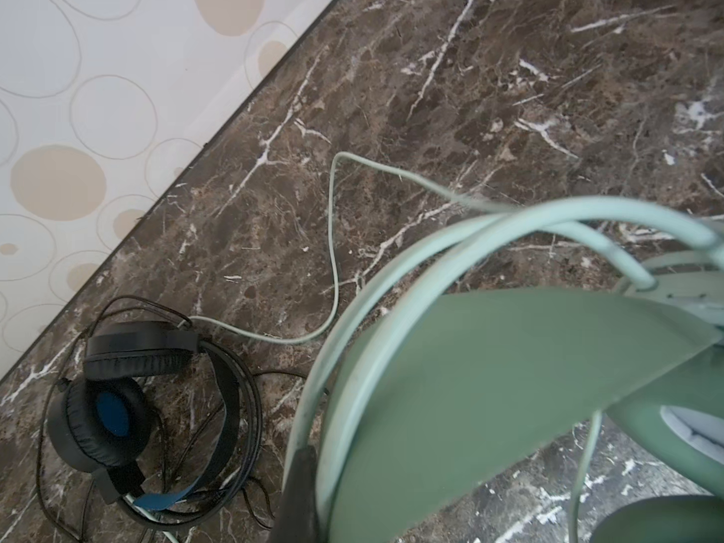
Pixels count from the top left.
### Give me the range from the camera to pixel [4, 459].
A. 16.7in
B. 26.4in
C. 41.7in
A

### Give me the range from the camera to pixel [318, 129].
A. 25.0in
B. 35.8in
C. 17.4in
C

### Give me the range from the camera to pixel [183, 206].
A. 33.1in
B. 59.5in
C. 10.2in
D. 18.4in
D

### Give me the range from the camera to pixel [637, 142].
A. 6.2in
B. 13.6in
B

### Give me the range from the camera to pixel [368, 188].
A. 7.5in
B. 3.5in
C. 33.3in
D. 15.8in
D

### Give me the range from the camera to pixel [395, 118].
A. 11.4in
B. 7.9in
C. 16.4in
C

